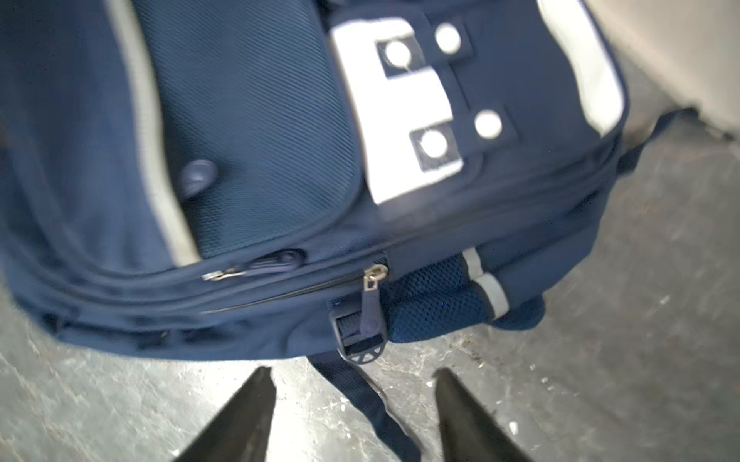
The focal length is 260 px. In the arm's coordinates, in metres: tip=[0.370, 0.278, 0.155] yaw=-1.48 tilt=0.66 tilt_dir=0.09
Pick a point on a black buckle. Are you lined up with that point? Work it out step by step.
Black buckle: at (363, 343)
Spot straight below the gripper: (361, 342)
Error right in the image ≈ 0.001 m
Error up in the image ≈ -0.002 m
Image right, in the arm's axes = (cos(yaw), sin(yaw)) = (cos(-1.48), sin(-1.48)) = (0.091, -0.996)
Image up, in the arm's axes = (-sin(yaw), cos(yaw)) = (0.996, 0.091)
Move = error right × image right + error up × image up = 0.001 × (0.091, -0.996) + (-0.002) × (0.996, 0.091) = (-0.002, -0.001) m
New position = tip + move = (0.370, 0.278) + (-0.002, -0.001) = (0.368, 0.277) m
Length of the move = √((-0.002)² + (-0.001)²) = 0.002 m
Lined up (within 0.02 m)? 0.002 < 0.02, so yes
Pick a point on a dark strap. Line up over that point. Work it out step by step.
Dark strap: at (361, 395)
Spot straight below the gripper: (361, 342)
Error right in the image ≈ 0.000 m
Error up in the image ≈ -0.055 m
Image right, in the arm's axes = (cos(yaw), sin(yaw)) = (cos(-1.48), sin(-1.48)) = (0.091, -0.996)
Image up, in the arm's axes = (-sin(yaw), cos(yaw)) = (0.996, 0.091)
Move = error right × image right + error up × image up = 0.000 × (0.091, -0.996) + (-0.055) × (0.996, 0.091) = (-0.055, -0.005) m
New position = tip + move = (0.370, 0.278) + (-0.055, -0.005) = (0.315, 0.273) m
Length of the move = √((-0.055)² + (-0.005)²) = 0.055 m
Already lined up (within 0.02 m)? 0.055 ≥ 0.02, so no
